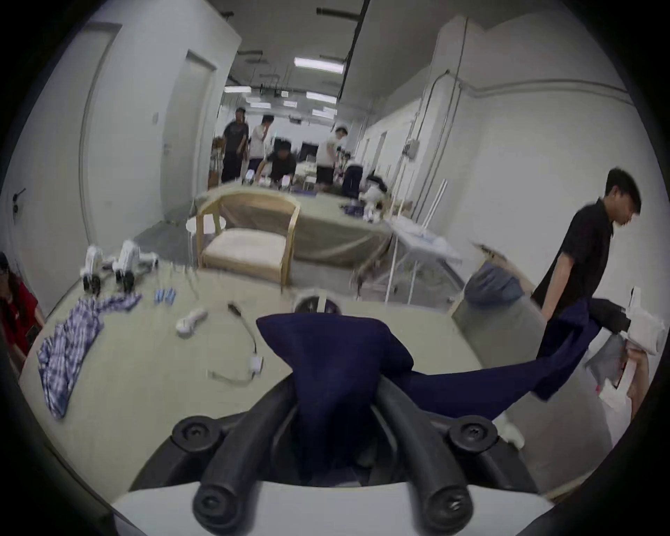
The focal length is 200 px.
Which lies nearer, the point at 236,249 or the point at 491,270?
the point at 491,270

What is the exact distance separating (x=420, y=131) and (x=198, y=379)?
4.309m

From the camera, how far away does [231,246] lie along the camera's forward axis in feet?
3.447

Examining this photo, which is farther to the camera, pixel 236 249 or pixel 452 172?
pixel 452 172

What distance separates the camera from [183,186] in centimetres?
225.2

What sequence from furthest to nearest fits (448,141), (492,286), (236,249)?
(448,141) → (236,249) → (492,286)

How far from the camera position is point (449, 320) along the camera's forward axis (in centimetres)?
94.3

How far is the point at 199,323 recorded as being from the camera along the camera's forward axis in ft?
1.814

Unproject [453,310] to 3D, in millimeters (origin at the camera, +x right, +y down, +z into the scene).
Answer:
(655, 234, 966)

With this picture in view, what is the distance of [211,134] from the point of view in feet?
7.949

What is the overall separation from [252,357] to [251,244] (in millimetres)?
779

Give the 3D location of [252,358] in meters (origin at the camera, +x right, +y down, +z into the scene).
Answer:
(-0.241, 0.264, 0.513)

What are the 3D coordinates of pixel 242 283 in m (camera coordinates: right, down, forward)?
(-0.398, 0.062, 0.789)

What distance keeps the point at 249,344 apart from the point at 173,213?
286.1cm

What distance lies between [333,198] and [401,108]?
12.882 ft

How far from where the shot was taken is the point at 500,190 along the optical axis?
183.6 centimetres

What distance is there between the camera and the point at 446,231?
2926mm

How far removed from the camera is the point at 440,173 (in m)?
2.903

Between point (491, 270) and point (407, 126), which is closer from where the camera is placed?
point (491, 270)

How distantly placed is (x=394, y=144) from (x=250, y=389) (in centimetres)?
516.2

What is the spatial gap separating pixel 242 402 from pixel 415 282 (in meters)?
2.460

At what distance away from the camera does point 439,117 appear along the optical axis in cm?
240.0

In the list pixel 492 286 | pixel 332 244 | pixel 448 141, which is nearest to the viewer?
pixel 492 286
